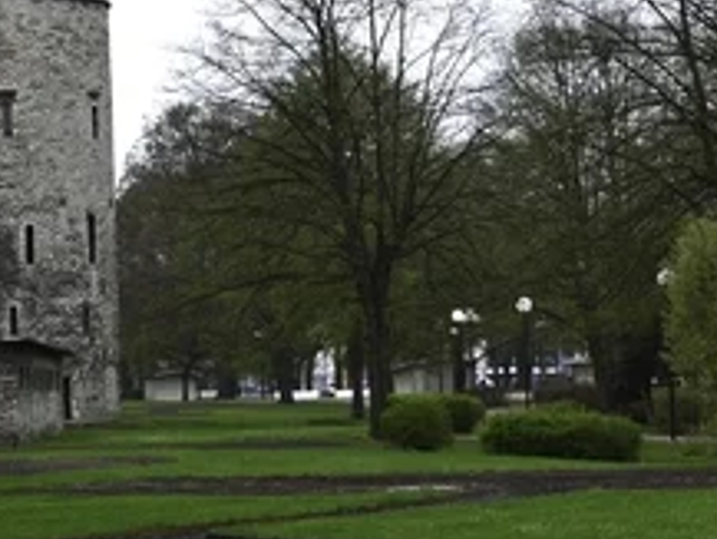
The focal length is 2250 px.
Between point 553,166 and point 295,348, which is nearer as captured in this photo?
point 553,166

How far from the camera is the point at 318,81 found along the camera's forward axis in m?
49.2

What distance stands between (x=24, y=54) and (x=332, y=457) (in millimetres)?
27976

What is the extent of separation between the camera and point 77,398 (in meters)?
61.6

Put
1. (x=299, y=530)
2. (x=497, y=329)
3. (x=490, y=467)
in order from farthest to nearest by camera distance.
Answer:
(x=497, y=329) → (x=490, y=467) → (x=299, y=530)

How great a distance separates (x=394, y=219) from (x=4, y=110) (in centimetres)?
1644

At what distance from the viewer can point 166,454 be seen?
126ft

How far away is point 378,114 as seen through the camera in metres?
48.3

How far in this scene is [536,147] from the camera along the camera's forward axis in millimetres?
49972

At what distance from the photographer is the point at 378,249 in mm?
48215

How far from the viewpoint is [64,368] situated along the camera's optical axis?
60195 millimetres

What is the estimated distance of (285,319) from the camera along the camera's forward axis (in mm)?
59137

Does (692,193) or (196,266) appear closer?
(692,193)

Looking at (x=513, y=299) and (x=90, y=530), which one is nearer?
(x=90, y=530)

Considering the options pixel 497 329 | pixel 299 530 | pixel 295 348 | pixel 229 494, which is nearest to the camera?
pixel 299 530

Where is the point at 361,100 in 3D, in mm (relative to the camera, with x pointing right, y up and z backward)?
(76, 3863, -51363)

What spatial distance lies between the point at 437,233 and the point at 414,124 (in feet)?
8.36

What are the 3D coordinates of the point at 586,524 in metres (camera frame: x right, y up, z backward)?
(2.11, -2.35, -20.98)

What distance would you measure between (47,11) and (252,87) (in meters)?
14.0

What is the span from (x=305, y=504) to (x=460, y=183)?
27.5 metres

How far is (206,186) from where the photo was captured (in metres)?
52.1

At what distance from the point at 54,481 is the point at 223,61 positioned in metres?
20.4

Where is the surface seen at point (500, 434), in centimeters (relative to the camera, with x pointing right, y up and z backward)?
(235, -272, -3732)
